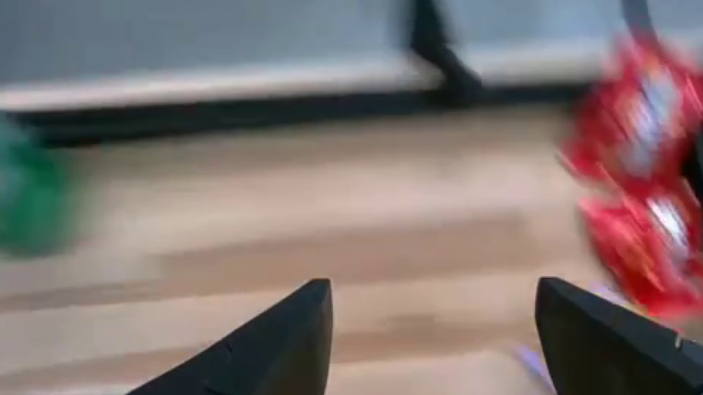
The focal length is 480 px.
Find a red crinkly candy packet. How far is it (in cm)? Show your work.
Pixel: (645, 110)
Edges: (607, 182), (677, 56)
Span in the image = √((677 - 607)² + (182 - 56)²) = 144 px
Actual span ≈ 8.2 cm
Distance = focal length × actual span / span in the image = 480 × 8.2 / 144 = 27.3 cm
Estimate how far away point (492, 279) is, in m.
0.283
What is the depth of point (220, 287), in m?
0.279
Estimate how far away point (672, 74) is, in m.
0.278
